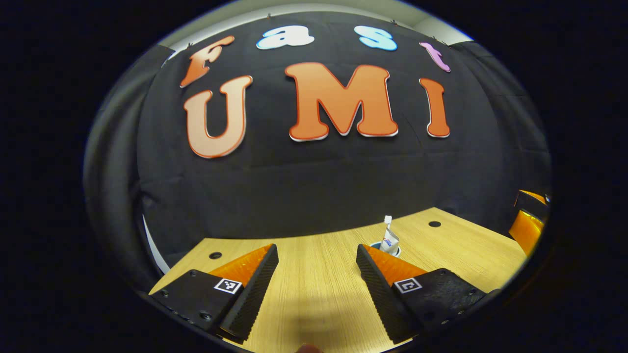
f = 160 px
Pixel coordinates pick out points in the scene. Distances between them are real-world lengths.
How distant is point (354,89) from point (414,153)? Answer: ~342 millimetres.
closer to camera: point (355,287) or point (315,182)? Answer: Point (355,287).
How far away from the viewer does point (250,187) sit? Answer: ~466 millimetres.
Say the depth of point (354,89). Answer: ~403 millimetres.
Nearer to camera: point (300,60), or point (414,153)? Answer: Point (300,60).
